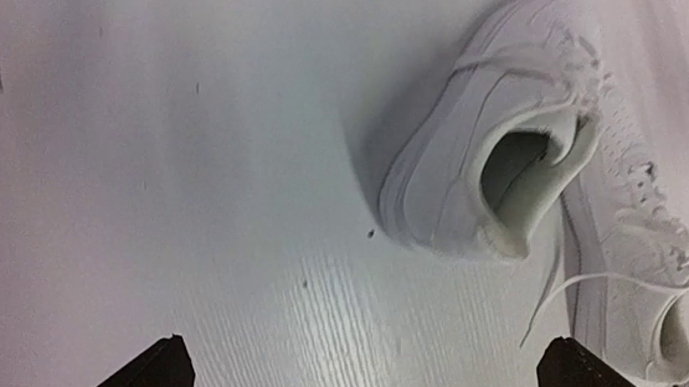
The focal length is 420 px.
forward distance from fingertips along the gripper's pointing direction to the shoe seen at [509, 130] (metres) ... 0.158
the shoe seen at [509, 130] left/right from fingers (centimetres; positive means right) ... 8.0
